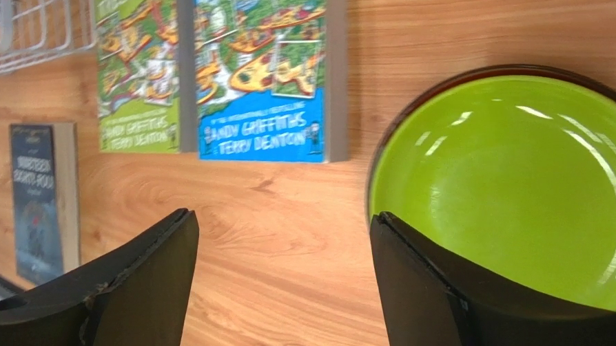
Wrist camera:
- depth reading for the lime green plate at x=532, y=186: 243mm
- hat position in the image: hat not visible
